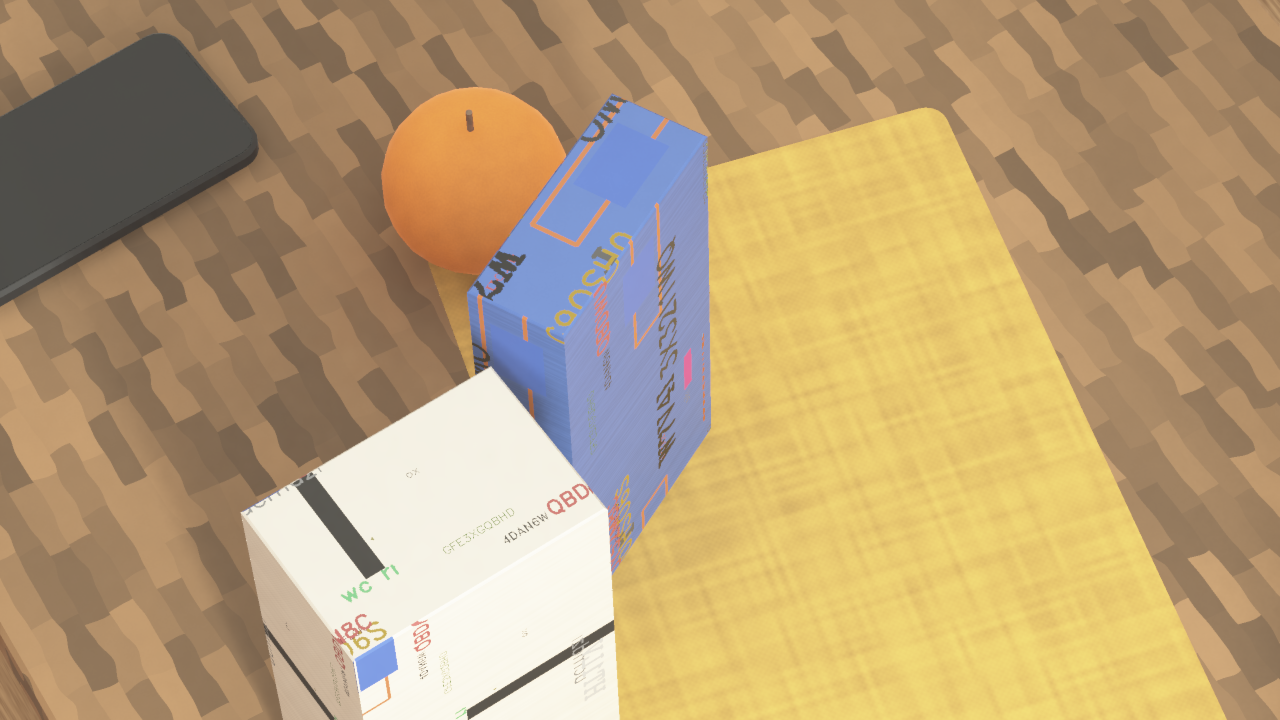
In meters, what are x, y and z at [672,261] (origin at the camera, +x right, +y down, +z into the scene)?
(0.011, -0.033, 1.315)

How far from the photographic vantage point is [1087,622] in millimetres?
1393

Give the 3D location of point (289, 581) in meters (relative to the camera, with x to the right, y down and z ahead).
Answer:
(-0.108, 0.068, 1.217)

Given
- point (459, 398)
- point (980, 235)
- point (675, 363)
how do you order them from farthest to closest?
1. point (980, 235)
2. point (675, 363)
3. point (459, 398)

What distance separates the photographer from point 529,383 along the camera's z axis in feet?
4.214

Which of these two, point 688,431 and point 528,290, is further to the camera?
point 688,431

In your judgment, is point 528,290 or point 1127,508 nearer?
point 528,290

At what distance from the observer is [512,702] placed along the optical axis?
128.1 centimetres

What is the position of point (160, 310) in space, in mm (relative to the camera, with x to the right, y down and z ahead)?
(-178, -18, 1475)

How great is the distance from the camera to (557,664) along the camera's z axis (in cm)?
128.1

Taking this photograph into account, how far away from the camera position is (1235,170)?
149.9cm

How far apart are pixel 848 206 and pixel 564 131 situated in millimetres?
114

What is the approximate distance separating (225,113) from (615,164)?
0.904 ft

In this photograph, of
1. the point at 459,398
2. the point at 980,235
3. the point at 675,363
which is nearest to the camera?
the point at 459,398

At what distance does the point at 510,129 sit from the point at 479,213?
0.033m

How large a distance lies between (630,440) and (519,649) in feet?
0.409

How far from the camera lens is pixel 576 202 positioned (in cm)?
127.7

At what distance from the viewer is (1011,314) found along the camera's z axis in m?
1.465

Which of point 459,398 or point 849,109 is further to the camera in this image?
point 849,109

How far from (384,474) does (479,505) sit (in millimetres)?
32

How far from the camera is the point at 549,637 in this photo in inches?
49.75

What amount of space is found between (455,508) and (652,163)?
0.456 ft

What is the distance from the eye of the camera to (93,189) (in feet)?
4.908
